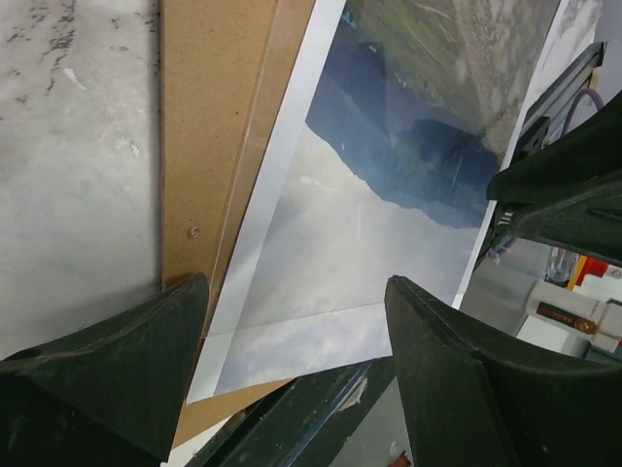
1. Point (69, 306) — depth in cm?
By my estimate, point (69, 306) is 12.2 centimetres from the camera.
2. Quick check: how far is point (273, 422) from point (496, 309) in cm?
Straight-line distance, point (273, 422) to point (496, 309): 47.4 centimetres.
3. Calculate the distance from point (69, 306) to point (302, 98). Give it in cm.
The actual distance between point (69, 306) and point (302, 98) is close to 11.6 centimetres.
